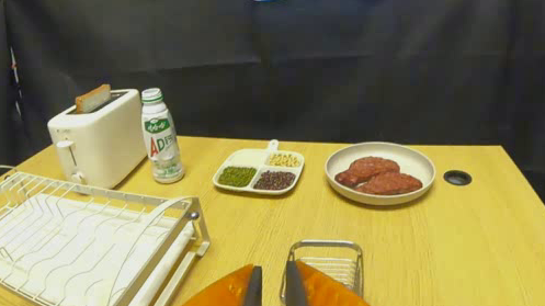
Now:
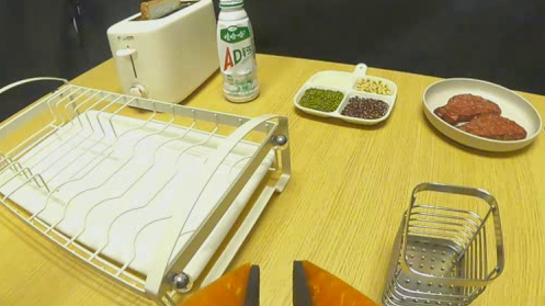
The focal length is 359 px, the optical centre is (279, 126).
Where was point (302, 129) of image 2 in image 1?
[219, 204]
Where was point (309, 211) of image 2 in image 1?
[225, 269]
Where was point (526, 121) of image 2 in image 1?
[423, 173]
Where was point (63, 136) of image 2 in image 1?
[18, 214]
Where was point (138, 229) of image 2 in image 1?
[86, 288]
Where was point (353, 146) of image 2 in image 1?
[264, 214]
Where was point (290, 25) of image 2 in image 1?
[209, 108]
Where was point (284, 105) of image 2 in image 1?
[205, 184]
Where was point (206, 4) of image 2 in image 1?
[133, 96]
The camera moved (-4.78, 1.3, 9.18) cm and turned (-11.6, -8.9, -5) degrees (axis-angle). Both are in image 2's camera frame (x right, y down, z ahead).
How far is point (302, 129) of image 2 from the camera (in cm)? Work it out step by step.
Same point in image 1: (219, 204)
Lens distortion: too large to triangulate
Estimated depth ≈ 53.1 cm
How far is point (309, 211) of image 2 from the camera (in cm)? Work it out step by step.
Same point in image 1: (225, 269)
Lens distortion: too large to triangulate
Estimated depth ≈ 38.3 cm
